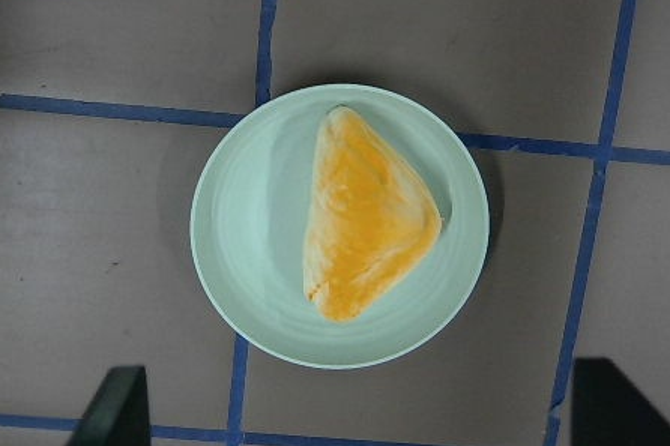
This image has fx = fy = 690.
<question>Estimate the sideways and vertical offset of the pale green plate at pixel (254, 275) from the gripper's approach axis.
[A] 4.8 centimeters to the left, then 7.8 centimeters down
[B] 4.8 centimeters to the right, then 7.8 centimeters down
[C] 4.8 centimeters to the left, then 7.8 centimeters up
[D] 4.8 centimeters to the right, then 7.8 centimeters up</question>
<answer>[A]</answer>
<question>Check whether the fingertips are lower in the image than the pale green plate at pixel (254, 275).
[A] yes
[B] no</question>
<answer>[A]</answer>
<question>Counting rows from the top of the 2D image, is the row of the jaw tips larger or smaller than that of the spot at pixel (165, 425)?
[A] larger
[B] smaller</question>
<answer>[B]</answer>
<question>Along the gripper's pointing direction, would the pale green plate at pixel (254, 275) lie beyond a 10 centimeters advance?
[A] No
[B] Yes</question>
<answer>[B]</answer>
